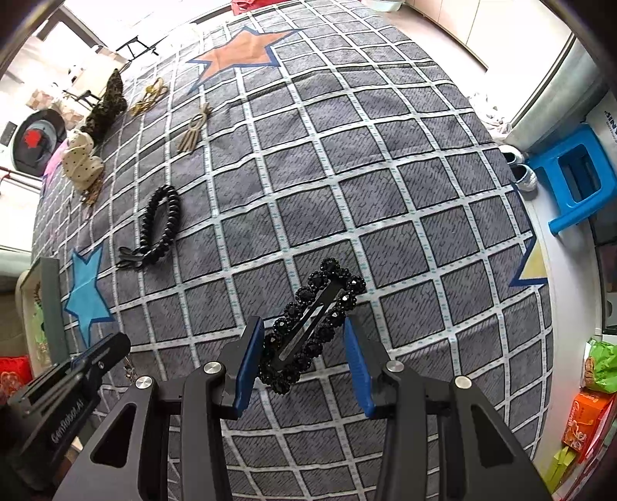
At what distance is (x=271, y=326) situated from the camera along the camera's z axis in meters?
0.147

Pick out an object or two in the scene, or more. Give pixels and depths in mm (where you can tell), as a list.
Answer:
- black beaded hair clip [313, 325]: 121 mm
- blue stool [574, 181]

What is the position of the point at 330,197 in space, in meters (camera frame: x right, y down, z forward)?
(0.019, -0.043, 0.151)

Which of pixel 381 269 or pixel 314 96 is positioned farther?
pixel 314 96

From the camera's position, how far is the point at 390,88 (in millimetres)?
154

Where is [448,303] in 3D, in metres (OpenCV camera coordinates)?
(0.094, 0.026, 0.130)

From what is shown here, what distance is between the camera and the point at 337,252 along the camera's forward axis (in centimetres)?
14.6

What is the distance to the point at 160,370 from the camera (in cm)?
15.7

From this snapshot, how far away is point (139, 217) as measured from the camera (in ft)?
0.586

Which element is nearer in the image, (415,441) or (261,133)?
(415,441)

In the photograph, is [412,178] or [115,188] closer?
[412,178]

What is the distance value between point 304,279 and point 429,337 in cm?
8.9

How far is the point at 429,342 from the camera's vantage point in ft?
0.424

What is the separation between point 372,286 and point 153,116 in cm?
29.6

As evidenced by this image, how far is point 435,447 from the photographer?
115 millimetres

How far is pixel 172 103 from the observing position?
19.6 cm

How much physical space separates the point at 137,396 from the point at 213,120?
21.4 cm

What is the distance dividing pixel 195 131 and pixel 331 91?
0.412 ft
